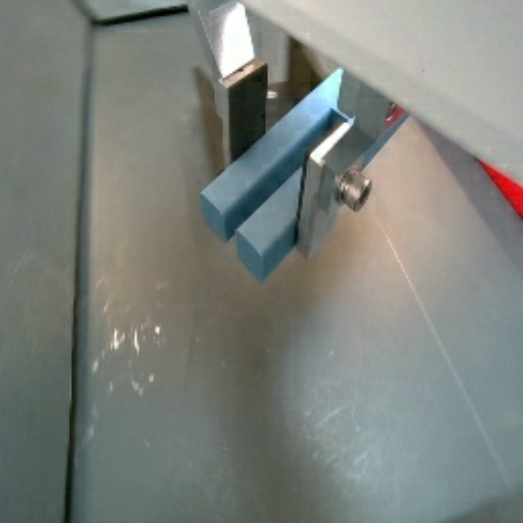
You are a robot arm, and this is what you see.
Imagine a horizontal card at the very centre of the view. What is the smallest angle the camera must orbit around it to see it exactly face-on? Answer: 36°
